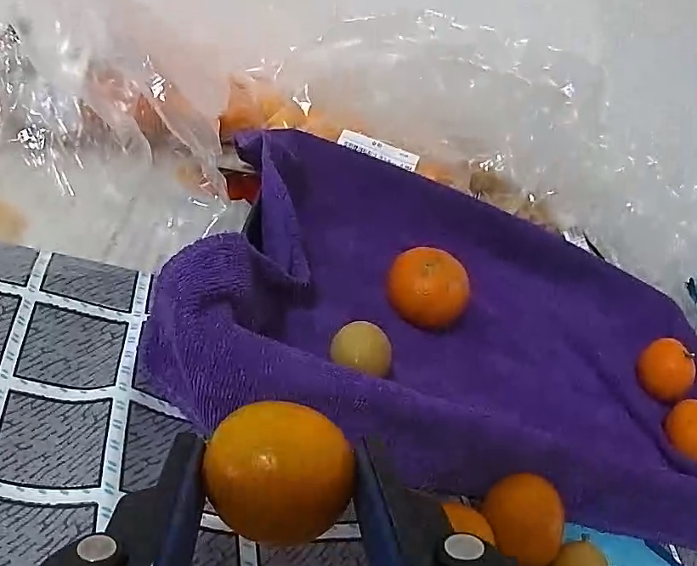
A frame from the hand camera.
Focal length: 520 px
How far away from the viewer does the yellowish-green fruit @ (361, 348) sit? Maybe 7.6 inches.
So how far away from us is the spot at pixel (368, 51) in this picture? It's about 14.4 inches away.
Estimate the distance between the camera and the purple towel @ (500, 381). Close to 9.6 inches.
